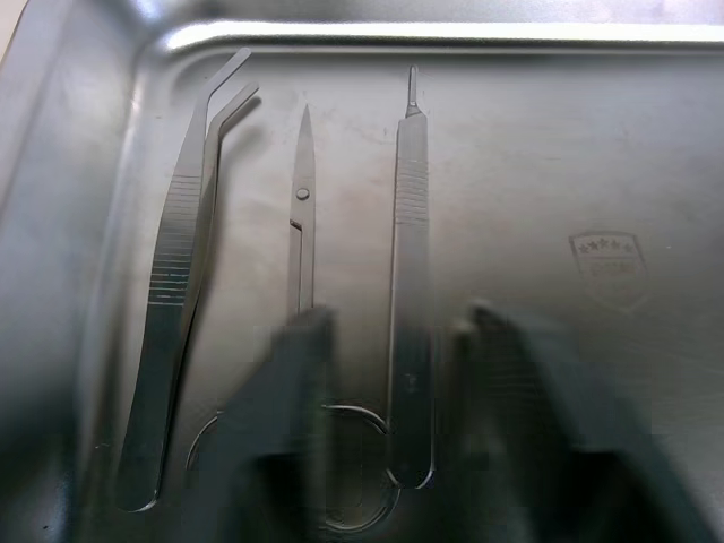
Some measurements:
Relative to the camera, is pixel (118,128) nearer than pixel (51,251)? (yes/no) no
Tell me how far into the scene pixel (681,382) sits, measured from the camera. Looks like 102 mm.
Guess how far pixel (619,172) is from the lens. Its depth is about 125 mm.
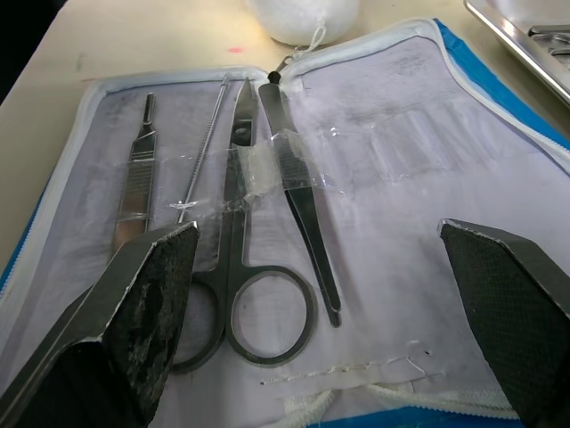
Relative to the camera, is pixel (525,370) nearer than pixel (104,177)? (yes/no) yes
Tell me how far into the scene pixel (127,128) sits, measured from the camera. Looks like 134 mm.
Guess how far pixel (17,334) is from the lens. Its depth is about 82 mm.
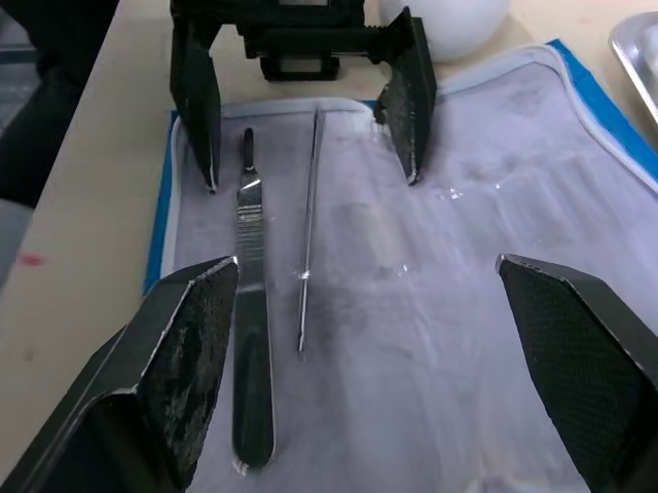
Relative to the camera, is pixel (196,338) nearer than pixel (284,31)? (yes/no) yes
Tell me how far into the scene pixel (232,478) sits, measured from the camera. Looks like 92 mm.
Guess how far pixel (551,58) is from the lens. Its depth is about 181 mm.
